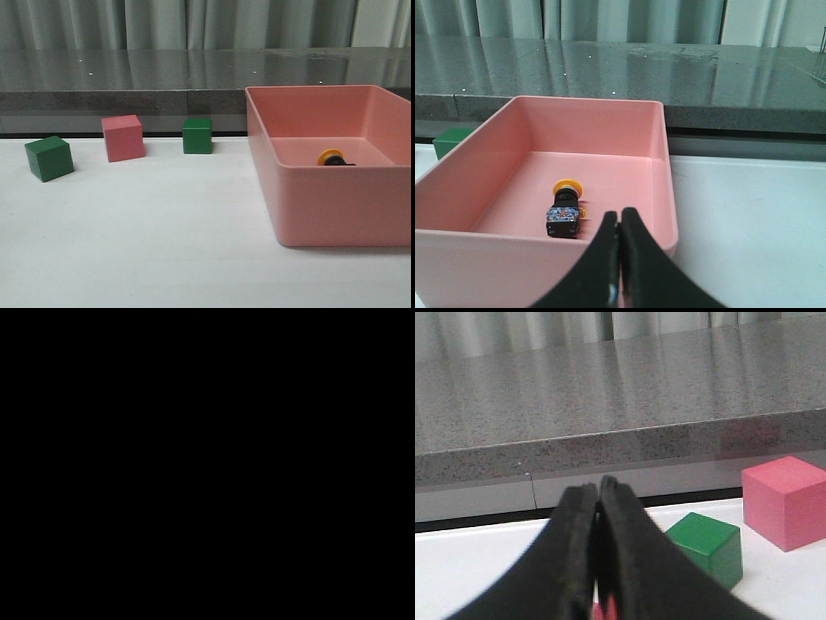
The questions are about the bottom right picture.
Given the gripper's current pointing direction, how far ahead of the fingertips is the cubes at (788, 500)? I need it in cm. Something like 28.6 cm.
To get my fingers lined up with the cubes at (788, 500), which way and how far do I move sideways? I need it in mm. Just about 174 mm right.
